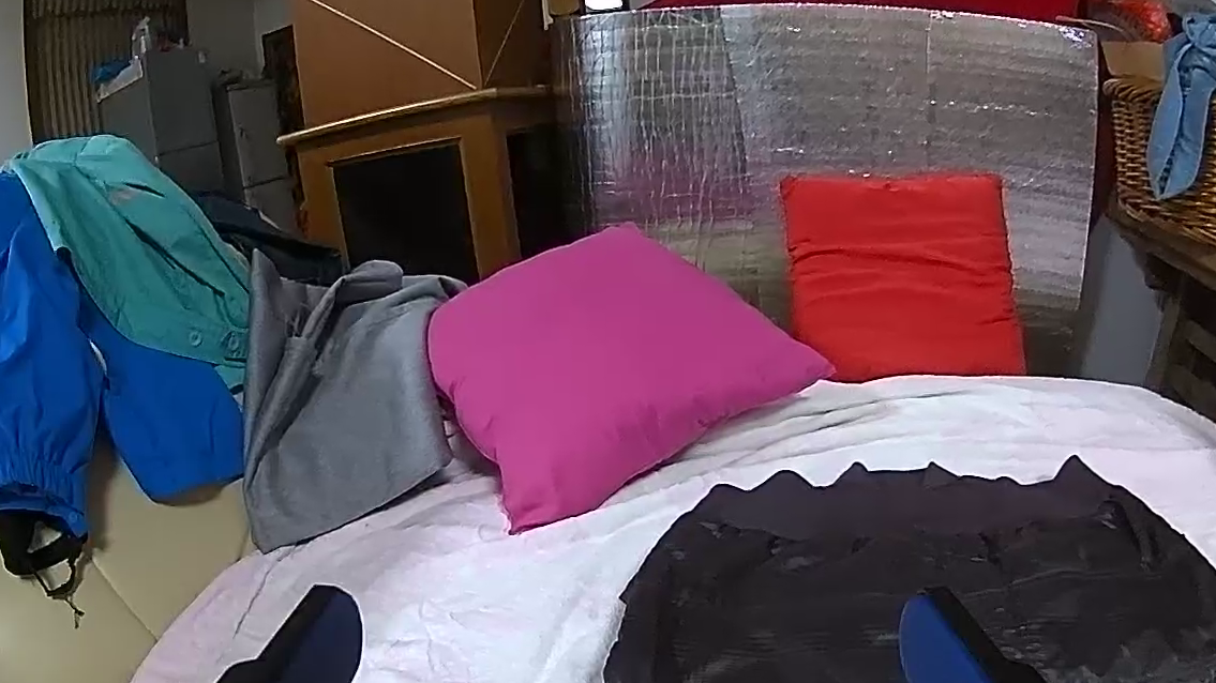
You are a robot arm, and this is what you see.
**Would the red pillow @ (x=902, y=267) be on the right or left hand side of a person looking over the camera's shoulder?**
right

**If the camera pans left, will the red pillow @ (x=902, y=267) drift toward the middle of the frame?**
no

